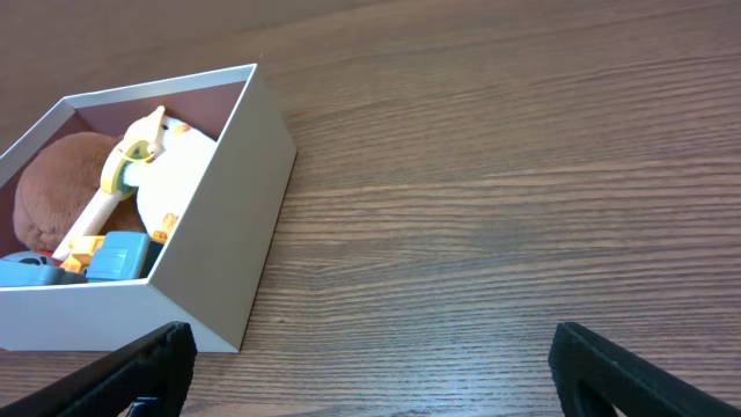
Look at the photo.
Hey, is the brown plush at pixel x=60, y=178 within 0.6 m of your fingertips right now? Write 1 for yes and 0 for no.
1

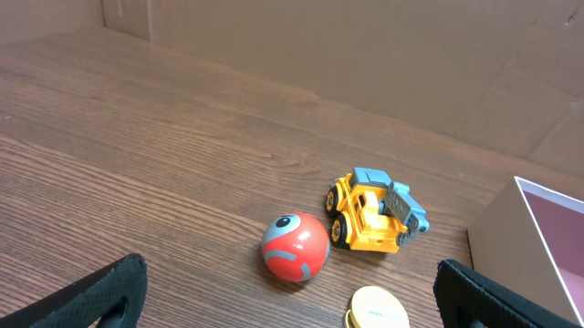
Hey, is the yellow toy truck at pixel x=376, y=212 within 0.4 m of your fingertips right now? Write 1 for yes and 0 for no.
1

